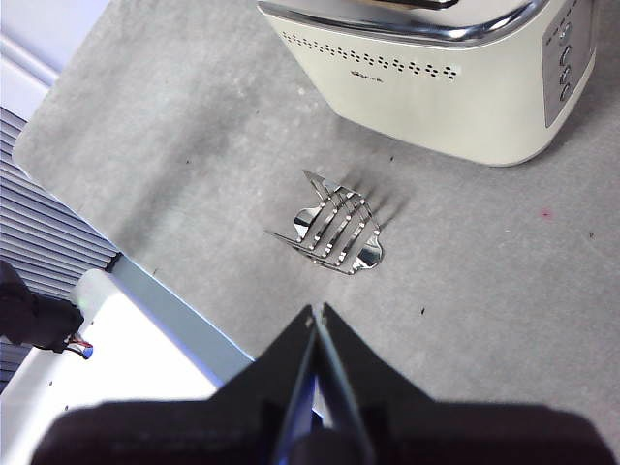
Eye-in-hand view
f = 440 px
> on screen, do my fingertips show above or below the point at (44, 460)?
above
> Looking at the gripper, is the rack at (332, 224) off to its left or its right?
right
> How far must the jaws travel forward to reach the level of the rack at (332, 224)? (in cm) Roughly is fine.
33 centimeters
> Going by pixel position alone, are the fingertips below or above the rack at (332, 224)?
below
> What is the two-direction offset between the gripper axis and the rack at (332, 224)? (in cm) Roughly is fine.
right by 2 centimeters / down by 9 centimeters
